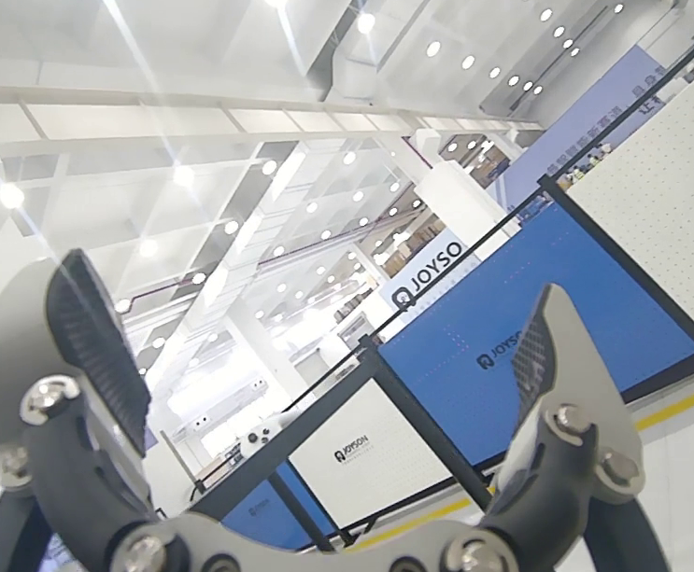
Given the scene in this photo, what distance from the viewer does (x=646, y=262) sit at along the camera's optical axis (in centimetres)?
213.2

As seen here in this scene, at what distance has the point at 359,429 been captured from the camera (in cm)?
320.8

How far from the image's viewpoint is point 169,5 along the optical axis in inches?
260.13

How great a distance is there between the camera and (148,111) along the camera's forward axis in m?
7.374

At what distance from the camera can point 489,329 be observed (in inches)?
102.55

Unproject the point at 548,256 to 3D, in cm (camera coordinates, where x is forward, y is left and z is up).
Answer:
(235.3, -102.7, 15.3)

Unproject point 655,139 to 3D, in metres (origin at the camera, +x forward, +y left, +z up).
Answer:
(1.980, -1.348, 0.641)

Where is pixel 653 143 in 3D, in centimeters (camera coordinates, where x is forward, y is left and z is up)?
(198.7, -134.3, 62.6)

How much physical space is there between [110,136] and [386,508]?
6.408 m

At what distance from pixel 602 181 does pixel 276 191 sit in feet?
30.341

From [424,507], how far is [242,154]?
333.19 inches

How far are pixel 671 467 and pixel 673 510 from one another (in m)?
0.265

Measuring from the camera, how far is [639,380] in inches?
89.68

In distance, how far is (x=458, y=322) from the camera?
2.693 m

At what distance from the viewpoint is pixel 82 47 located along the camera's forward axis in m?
6.189

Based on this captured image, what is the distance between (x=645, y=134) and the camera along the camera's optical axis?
1991mm
